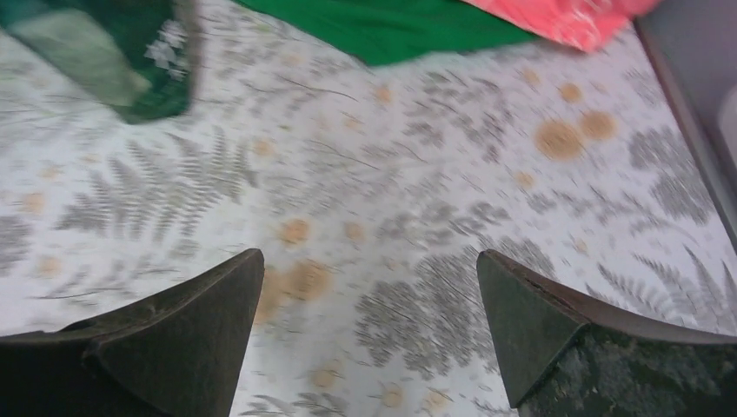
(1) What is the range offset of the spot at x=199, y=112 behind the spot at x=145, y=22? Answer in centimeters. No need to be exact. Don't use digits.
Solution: Five centimetres
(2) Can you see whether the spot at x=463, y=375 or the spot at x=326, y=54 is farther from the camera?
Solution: The spot at x=326, y=54
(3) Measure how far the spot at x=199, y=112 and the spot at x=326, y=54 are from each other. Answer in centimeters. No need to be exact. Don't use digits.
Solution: Thirteen centimetres
